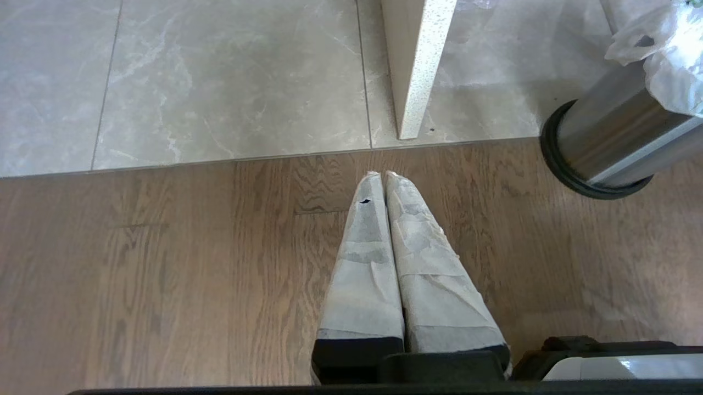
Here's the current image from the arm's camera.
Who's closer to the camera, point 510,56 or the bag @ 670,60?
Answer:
the bag @ 670,60
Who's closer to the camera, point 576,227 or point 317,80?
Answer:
point 576,227
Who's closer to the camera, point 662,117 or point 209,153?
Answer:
point 662,117
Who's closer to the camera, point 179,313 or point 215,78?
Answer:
point 179,313
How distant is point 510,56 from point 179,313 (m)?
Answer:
0.914 m
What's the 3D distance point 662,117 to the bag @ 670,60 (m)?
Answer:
0.110 m
